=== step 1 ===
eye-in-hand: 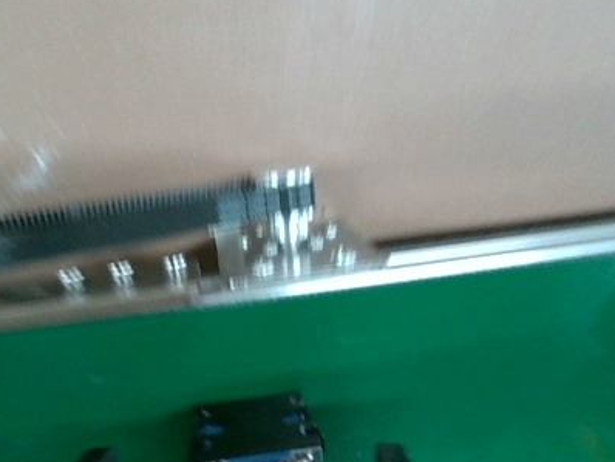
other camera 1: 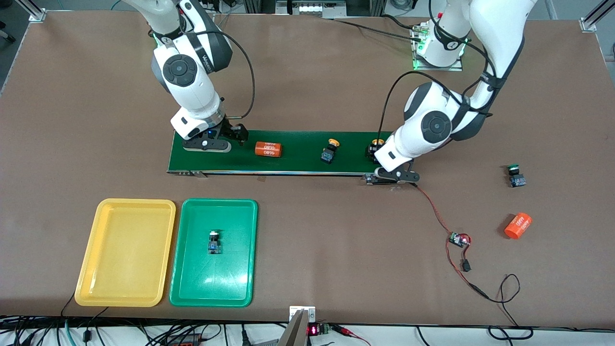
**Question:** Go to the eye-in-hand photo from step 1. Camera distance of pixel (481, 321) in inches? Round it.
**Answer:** 7in

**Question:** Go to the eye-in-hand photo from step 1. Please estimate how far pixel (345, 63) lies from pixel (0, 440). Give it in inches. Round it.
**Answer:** 7in

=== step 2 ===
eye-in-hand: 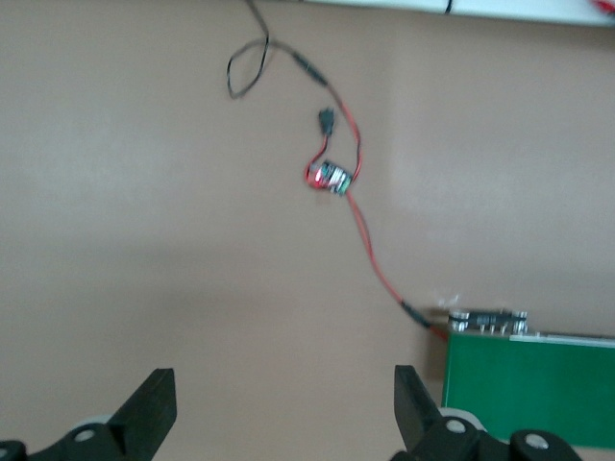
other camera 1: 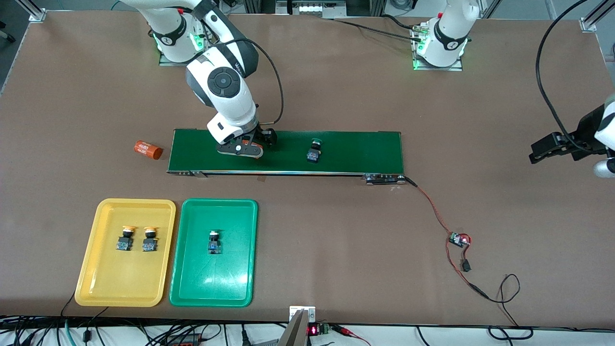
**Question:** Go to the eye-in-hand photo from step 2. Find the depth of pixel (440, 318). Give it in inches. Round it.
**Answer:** 23in

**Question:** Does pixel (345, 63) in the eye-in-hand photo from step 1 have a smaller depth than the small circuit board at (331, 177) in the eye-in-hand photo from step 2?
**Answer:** yes

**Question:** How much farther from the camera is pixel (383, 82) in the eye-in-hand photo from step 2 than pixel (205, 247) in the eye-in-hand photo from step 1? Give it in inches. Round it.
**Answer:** 14in

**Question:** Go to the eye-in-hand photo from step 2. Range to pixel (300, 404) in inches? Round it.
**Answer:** 23in

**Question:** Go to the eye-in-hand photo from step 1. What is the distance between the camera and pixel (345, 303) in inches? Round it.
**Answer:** 7in

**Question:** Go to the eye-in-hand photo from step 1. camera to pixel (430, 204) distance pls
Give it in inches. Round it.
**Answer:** 10in

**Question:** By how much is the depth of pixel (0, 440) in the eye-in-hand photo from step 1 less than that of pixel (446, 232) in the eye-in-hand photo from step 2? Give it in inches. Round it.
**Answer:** 16in

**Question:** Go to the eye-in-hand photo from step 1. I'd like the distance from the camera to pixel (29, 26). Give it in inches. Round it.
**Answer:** 8in

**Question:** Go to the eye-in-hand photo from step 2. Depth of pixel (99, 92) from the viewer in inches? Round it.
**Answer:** 22in

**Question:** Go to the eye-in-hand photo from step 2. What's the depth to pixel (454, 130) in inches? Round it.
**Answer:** 22in

